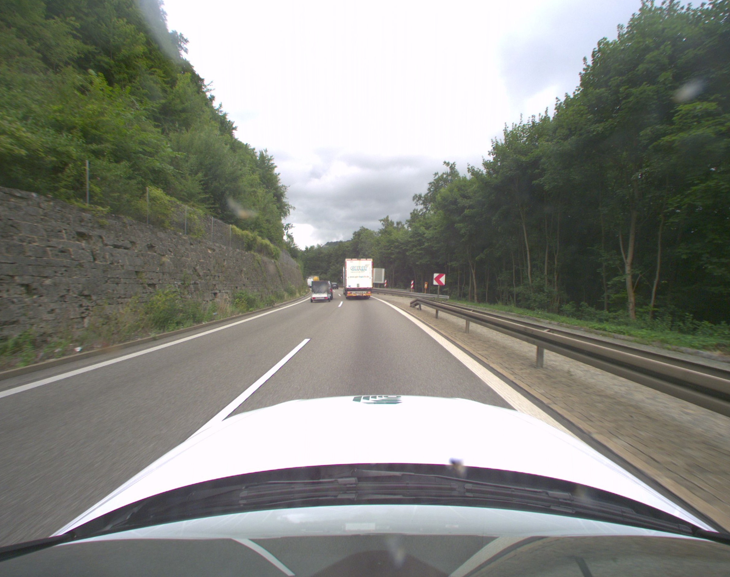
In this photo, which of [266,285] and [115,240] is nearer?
[115,240]

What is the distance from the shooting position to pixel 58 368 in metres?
5.92

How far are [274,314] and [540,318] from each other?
1457 centimetres

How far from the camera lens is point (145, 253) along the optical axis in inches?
421

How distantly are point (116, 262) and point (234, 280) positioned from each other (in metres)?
8.05

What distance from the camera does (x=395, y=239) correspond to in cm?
4748

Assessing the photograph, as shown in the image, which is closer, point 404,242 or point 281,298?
point 281,298

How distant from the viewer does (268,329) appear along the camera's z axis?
34.1 feet

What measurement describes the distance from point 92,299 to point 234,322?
16.4 feet

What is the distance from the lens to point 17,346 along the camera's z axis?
6183 mm

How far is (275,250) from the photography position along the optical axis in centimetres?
2986

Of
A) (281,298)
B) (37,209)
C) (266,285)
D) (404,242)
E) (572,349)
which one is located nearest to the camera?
(572,349)

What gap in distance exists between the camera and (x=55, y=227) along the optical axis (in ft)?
25.6

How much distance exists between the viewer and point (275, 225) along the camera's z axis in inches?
1454

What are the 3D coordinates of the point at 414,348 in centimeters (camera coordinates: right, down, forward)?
(117, 138, 689)

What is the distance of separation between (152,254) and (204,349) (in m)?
6.06

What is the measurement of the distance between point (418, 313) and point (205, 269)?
10711mm

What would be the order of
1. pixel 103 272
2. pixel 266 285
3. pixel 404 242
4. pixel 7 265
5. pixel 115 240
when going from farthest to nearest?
pixel 404 242
pixel 266 285
pixel 115 240
pixel 103 272
pixel 7 265

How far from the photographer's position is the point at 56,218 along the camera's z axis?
787 cm

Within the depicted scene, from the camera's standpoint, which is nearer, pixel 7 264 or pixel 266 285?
pixel 7 264

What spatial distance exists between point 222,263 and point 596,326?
18.6 metres

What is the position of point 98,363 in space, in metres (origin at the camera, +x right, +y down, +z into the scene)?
(-5.38, 1.50, 6.18)

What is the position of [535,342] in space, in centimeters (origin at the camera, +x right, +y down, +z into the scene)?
(306, 94, 521)
